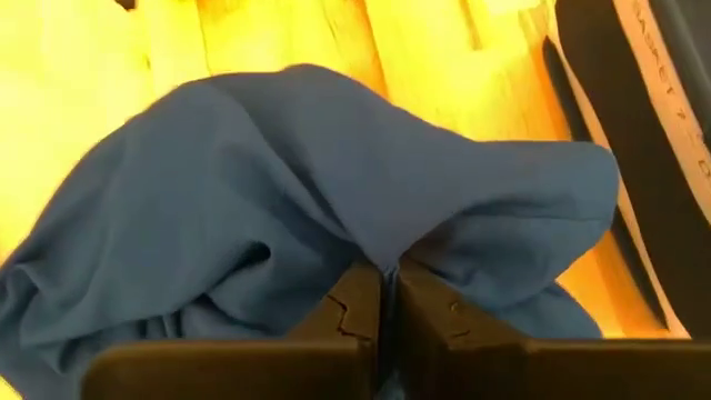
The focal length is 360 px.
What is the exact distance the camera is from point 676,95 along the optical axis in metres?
0.149

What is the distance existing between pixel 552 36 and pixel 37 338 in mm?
388

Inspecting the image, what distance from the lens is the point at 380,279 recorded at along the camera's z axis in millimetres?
87

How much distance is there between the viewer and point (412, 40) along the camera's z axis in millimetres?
289

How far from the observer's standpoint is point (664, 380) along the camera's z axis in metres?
0.036

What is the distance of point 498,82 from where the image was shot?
27.7 cm

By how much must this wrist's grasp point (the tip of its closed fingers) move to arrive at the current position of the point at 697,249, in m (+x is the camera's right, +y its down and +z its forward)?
(0.153, 0.004, 0.060)

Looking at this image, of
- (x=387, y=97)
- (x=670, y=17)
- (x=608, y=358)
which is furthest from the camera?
(x=387, y=97)

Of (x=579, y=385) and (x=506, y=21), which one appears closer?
(x=579, y=385)

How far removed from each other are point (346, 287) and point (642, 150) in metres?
0.193

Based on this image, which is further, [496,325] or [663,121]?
[663,121]

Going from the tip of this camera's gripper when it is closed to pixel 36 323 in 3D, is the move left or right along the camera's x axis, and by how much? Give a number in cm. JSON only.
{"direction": "left", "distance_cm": 18.9}

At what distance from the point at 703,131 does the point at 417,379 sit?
0.152 m

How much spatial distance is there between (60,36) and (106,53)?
48 mm

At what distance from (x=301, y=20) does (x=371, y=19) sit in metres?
0.059

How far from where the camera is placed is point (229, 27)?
0.303 m

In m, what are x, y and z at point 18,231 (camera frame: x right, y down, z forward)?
(-0.270, 0.024, 0.288)

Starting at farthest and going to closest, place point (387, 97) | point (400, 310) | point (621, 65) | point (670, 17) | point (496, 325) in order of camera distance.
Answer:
1. point (387, 97)
2. point (621, 65)
3. point (670, 17)
4. point (400, 310)
5. point (496, 325)

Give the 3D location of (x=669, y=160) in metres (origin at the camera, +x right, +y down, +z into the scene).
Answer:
(0.148, -0.020, 0.166)

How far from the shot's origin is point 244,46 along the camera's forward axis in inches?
11.78

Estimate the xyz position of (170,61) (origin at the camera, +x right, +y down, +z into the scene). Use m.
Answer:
(-0.154, -0.119, 0.302)

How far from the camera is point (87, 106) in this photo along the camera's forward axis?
300 millimetres

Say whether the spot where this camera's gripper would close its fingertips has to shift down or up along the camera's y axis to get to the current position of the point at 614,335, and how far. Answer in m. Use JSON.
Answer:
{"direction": "down", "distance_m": 0.071}

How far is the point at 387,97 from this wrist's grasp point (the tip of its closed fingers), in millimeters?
200

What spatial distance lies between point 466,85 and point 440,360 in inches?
10.09

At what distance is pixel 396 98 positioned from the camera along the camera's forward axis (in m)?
0.281
